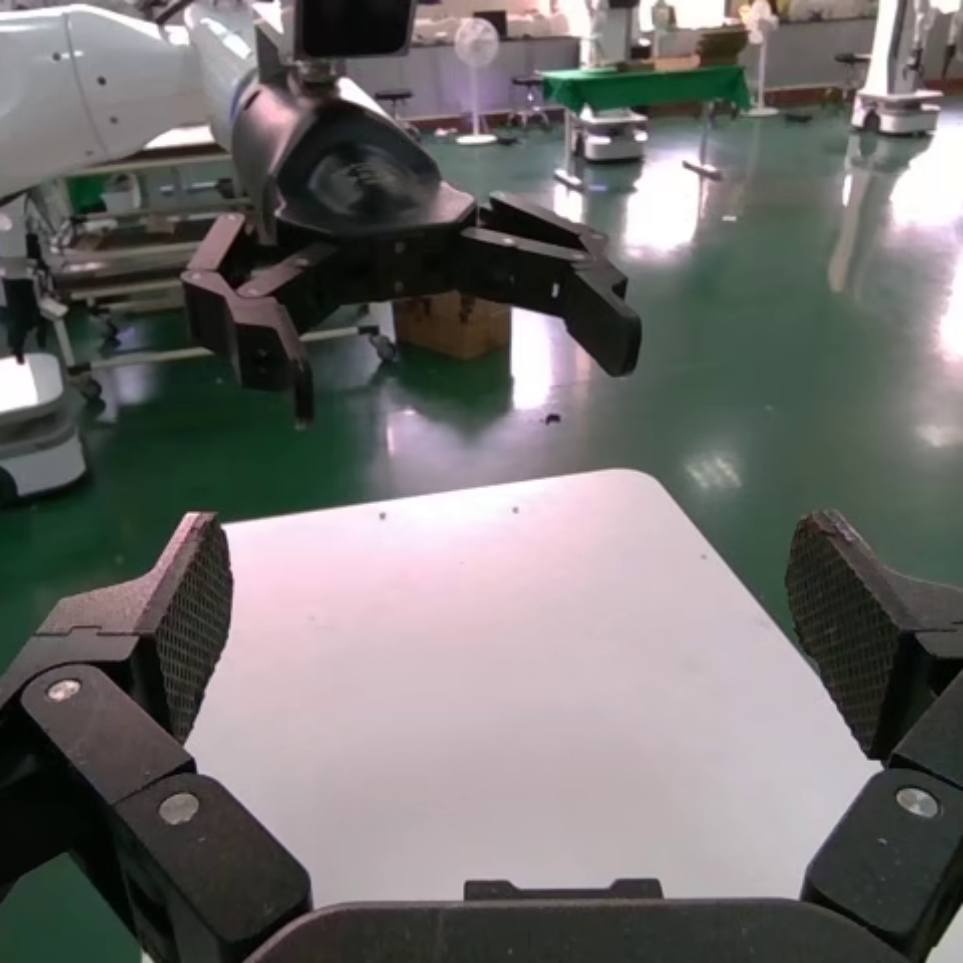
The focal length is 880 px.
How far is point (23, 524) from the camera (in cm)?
220.4
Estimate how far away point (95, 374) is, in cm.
297.2
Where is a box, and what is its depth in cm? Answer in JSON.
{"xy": [452, 322], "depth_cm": 296.7}
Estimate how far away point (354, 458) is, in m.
2.432
